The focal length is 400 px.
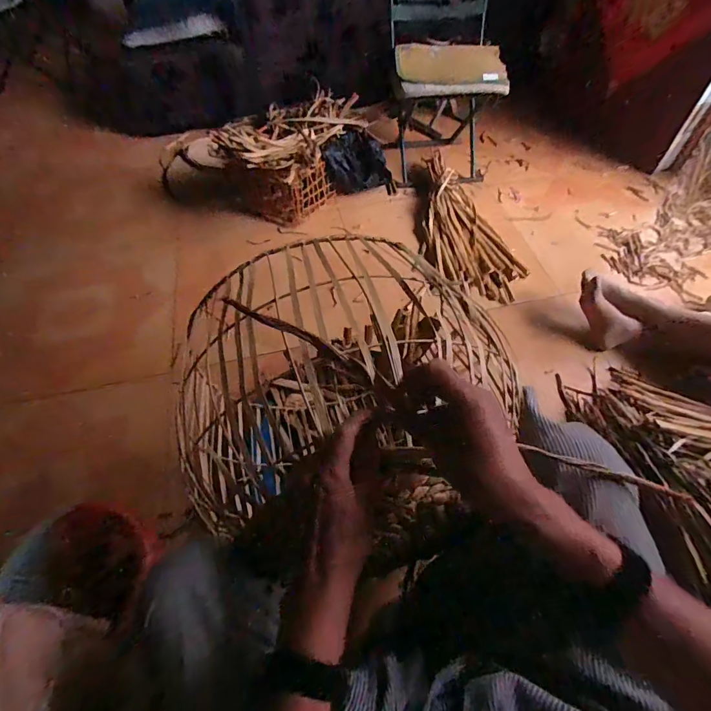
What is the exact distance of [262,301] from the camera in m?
0.495

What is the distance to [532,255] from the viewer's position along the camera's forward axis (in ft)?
4.230

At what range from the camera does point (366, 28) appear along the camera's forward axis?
1.545m

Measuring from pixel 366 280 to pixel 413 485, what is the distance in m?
0.247

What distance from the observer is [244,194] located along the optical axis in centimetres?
144.8

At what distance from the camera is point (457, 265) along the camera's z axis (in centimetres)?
124.8

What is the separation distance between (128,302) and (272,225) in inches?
22.00

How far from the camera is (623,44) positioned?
4.896 feet

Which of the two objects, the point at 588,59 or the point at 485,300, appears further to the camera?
the point at 588,59

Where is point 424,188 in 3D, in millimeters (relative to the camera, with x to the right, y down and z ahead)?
(256, -616, 1460)

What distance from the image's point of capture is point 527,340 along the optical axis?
1121 mm

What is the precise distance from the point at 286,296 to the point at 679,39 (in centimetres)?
178.8

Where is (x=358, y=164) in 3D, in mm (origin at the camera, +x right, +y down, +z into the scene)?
(11, -700, 1450)

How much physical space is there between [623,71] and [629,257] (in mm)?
826

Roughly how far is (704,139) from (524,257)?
2.694ft

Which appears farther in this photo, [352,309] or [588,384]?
[588,384]

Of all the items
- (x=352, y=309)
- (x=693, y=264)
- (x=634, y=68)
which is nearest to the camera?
(x=352, y=309)

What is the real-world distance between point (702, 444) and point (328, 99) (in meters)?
1.540

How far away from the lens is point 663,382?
1123 millimetres

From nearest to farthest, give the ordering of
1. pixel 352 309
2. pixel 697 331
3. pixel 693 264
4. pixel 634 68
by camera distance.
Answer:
pixel 352 309 < pixel 697 331 < pixel 693 264 < pixel 634 68

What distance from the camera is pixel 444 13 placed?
154.7 centimetres

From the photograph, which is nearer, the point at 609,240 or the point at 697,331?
the point at 697,331

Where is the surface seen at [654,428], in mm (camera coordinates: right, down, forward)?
(642, 157, 849)
